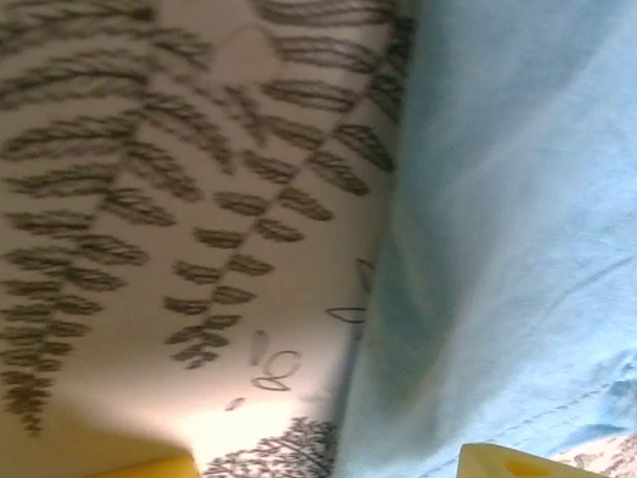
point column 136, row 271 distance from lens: 2.5 inches
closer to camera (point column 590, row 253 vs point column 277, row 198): point column 277, row 198
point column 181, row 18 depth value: 2.0 inches
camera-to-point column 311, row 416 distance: 3.7 inches
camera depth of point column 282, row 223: 2.7 inches
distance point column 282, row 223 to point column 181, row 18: 1.0 inches
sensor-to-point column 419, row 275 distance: 3.2 inches
